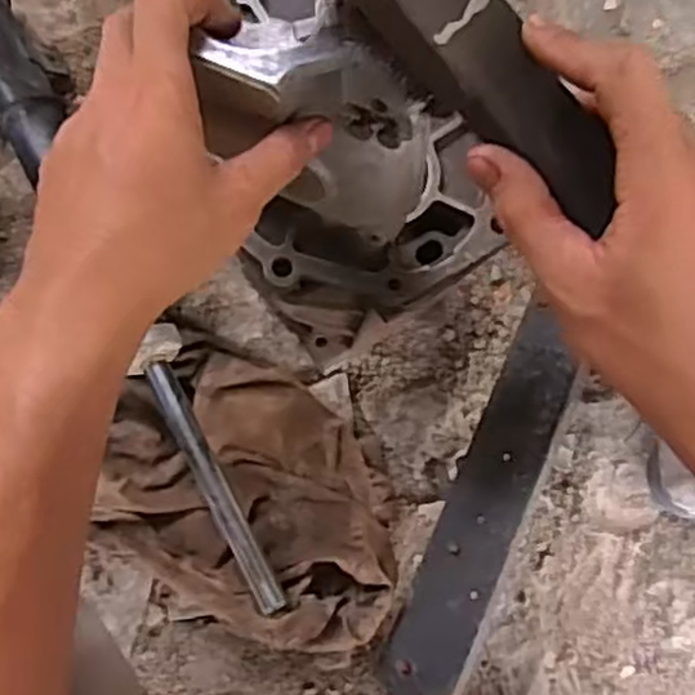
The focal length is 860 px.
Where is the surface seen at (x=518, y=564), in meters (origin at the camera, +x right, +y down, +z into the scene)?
(0.155, 0.197, 0.782)

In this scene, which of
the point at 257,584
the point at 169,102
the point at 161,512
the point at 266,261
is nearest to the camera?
the point at 169,102

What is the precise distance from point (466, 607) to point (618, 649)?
0.579ft

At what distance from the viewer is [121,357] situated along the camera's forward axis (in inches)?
11.11

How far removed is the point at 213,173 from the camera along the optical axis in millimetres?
308

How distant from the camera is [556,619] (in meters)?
0.779

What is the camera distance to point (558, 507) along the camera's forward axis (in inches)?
31.30

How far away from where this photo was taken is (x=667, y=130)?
0.270 metres

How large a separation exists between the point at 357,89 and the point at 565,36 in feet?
0.417

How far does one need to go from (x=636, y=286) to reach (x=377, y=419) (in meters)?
0.523

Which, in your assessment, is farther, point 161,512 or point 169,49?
point 161,512

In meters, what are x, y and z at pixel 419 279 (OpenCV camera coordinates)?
(0.046, -0.044, 0.558)

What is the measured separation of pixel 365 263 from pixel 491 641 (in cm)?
40.0

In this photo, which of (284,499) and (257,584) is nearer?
(257,584)

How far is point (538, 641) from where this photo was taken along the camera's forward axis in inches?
30.44

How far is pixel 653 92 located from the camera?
0.876ft

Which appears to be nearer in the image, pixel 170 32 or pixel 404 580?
pixel 170 32

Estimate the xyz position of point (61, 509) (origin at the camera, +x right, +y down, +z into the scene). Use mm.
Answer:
(-89, 51, 265)

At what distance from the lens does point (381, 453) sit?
771mm

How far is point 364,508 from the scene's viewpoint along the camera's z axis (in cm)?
73.5

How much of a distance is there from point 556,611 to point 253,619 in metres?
0.294

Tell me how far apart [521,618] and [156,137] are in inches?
24.15

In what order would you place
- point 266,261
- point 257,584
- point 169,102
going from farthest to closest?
point 257,584 → point 266,261 → point 169,102
